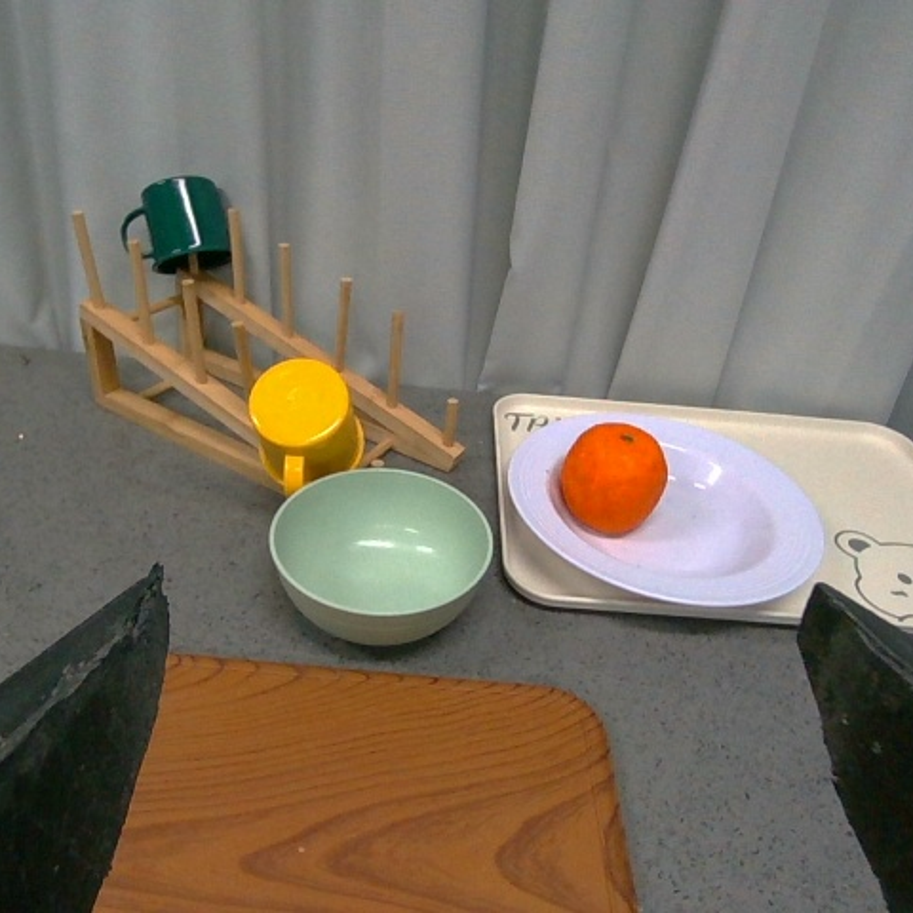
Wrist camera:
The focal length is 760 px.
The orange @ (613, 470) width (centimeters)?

That'd be about 7.1 centimeters.

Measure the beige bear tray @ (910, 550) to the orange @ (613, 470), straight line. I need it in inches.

They're about 10.3 inches apart.

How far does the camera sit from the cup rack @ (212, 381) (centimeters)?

I'd estimate 59.9 centimeters.

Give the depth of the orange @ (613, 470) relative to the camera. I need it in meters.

Depth: 0.523 meters.

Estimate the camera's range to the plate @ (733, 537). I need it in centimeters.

Maybe 57.8 centimeters.

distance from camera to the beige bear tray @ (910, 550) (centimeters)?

That's 58.2 centimeters.

